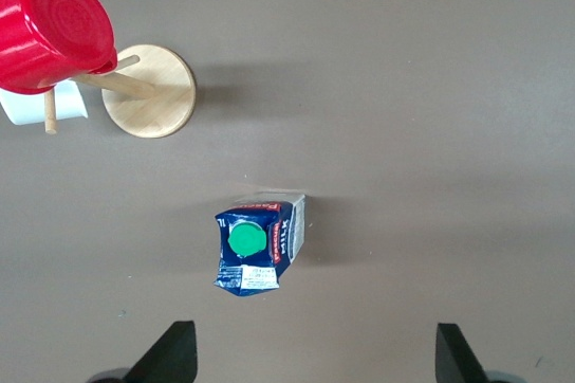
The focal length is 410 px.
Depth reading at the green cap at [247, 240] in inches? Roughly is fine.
The camera is 15 inches from the green cap at [247, 240].

